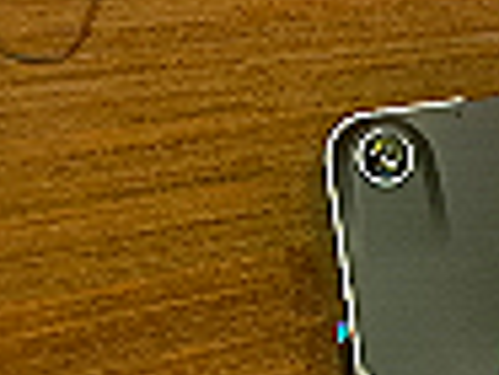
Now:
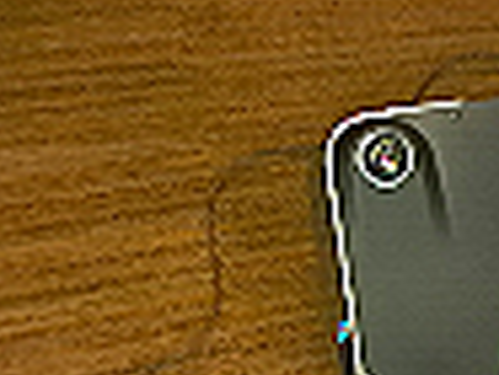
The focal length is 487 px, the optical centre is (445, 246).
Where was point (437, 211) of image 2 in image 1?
moved
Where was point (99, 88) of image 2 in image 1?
out of view
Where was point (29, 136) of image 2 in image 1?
out of view
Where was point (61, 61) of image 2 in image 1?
out of view
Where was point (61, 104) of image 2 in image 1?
out of view
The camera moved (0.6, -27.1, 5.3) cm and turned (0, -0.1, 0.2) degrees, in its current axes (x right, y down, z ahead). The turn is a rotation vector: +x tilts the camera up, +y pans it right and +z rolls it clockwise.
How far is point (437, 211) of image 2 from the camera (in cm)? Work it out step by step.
Match in image 1: it moved, so can't triangulate
Depth by eye: about 47.6 cm
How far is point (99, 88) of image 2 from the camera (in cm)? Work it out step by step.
Match in image 1: out of view, so can't triangulate
Depth by eye: about 71.3 cm
